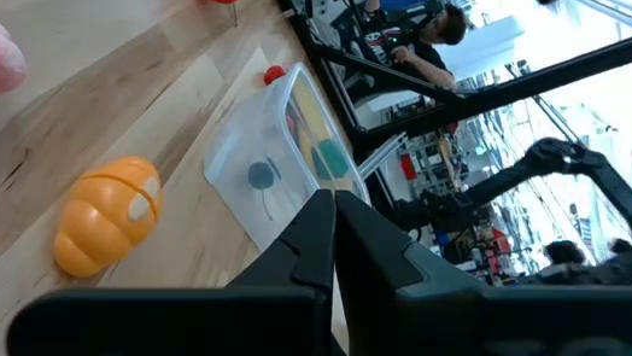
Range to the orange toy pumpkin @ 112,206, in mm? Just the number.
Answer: 187
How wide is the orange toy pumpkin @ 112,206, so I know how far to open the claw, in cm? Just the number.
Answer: 4.2
